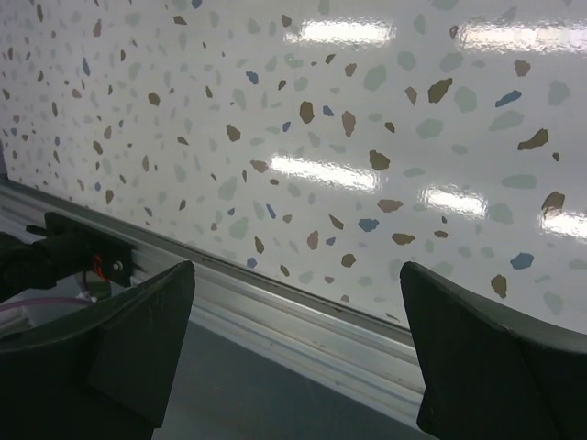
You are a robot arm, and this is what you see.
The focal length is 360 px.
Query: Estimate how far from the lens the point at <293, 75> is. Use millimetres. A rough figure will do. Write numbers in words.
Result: Three hundred ten millimetres
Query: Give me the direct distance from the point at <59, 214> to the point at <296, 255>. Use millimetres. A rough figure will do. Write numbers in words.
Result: Four hundred twenty millimetres
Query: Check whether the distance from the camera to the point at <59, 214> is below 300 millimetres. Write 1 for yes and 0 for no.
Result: 0
